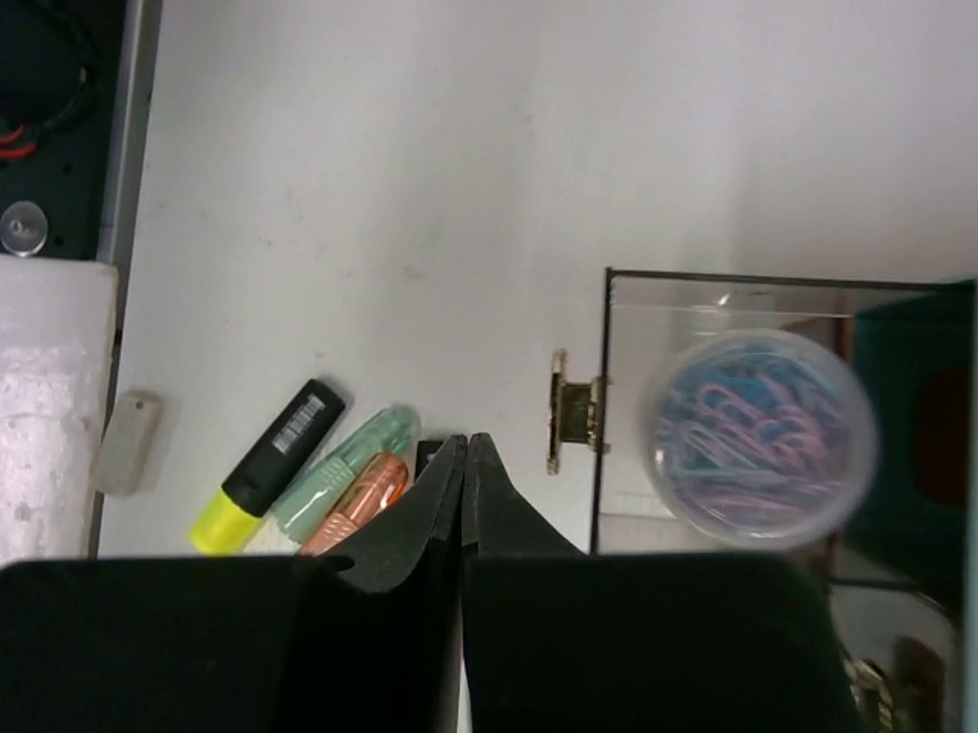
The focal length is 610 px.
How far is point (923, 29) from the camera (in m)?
0.278
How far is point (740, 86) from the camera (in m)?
0.289
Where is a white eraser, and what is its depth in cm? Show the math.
Pixel: (124, 451)
Edges: (110, 493), (141, 394)
Span in the image = √((141 − 110)² + (493 − 394)²) = 104 px
Actual span ≈ 5.6 cm
Distance from the camera = focal length × actual span / span in the image = 610 × 5.6 / 104 = 32.8 cm
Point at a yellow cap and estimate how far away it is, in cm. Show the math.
Pixel: (222, 527)
Edges: (200, 513), (242, 543)
Span in the image = √((242 − 200)² + (543 − 513)²) = 52 px
Actual span ≈ 2.7 cm
Distance from the camera = focal length × actual span / span in the image = 610 × 2.7 / 52 = 31.7 cm
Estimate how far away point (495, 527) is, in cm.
8.8
